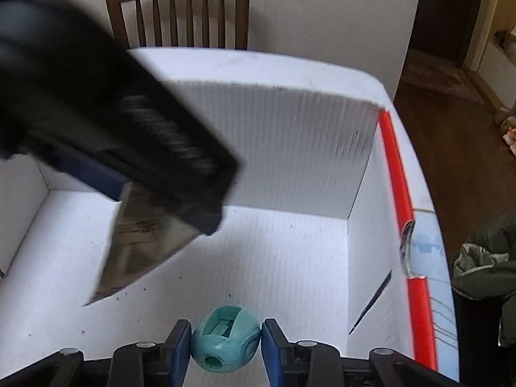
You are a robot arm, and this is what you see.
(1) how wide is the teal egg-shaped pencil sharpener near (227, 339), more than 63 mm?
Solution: No.
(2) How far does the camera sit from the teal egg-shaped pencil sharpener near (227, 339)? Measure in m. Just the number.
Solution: 0.126
